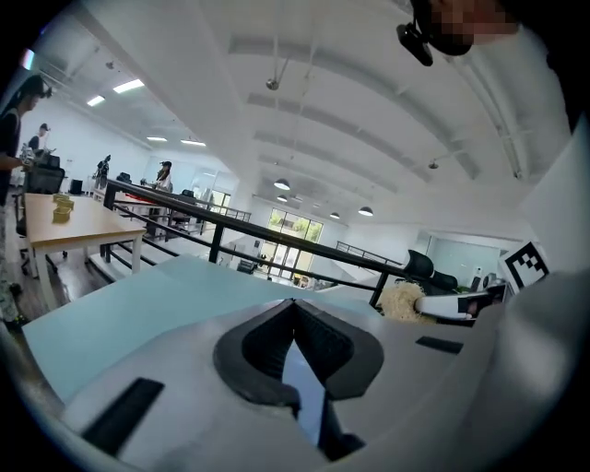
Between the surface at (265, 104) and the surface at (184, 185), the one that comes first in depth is the surface at (265, 104).
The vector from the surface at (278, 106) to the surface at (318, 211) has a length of 5.06m.
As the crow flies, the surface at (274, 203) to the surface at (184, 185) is 3.98m.
